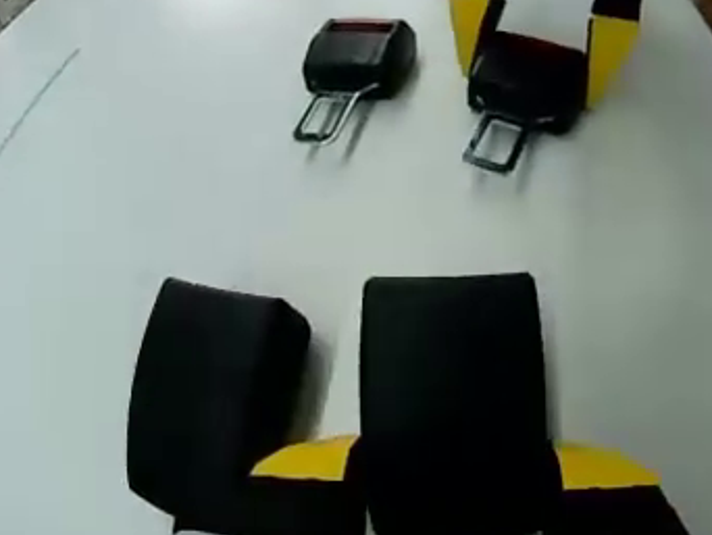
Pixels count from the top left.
Input: Quick one: depth of the surface at (540, 113) in inches? A rough figure will do.
Output: ~7 in
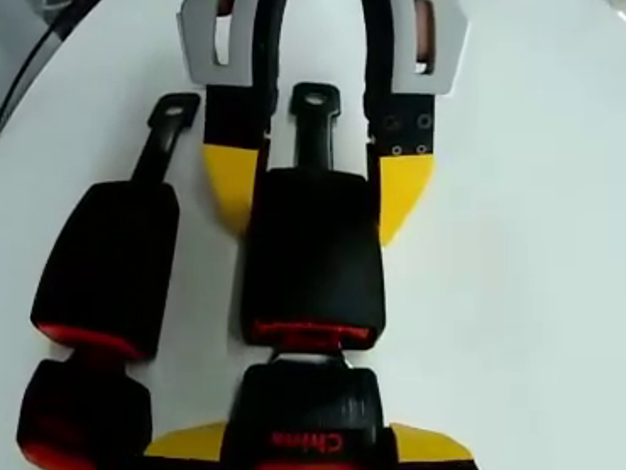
Input: Quick one: depth of the surface at (494, 409) in inches? A rough figure will do.
Output: ~5 in
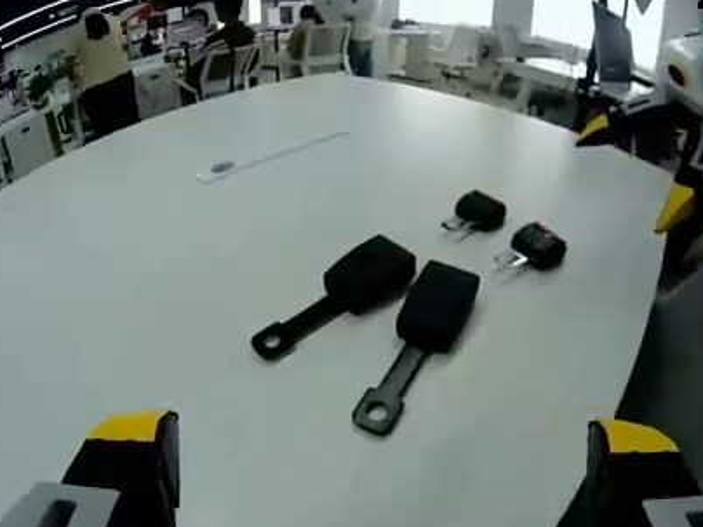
Input: Quick one: depth of the surface at (326, 406) in inches? A rough figure will do.
Output: ~10 in
